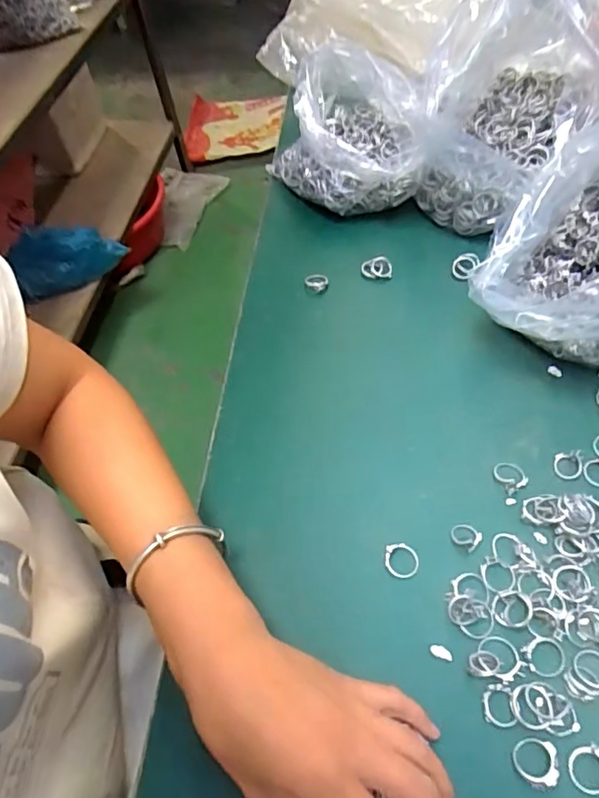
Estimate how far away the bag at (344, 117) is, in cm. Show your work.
Endpoints: (342, 39), (342, 216)
Physical span: about 17.5 cm
Apparent span = 216 - 39 = 177 px
Focal length: about 530 px
Distance from the camera = focal length * physical span / apparent span = 530 * 17.5 / 177 = 52.4 cm
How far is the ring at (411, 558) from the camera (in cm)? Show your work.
Endpoints: (401, 542), (401, 580)
Physical span: about 2.4 cm
Apparent span = 580 - 542 = 38 px
Distance from the camera = focal length * physical span / apparent span = 530 * 2.4 / 38 = 33.5 cm
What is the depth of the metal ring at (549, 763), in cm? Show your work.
Endpoints: (535, 737), (535, 788)
Physical span: about 2.6 cm
Apparent span = 788 - 737 = 51 px
Distance from the camera = focal length * physical span / apparent span = 530 * 2.6 / 51 = 27.0 cm
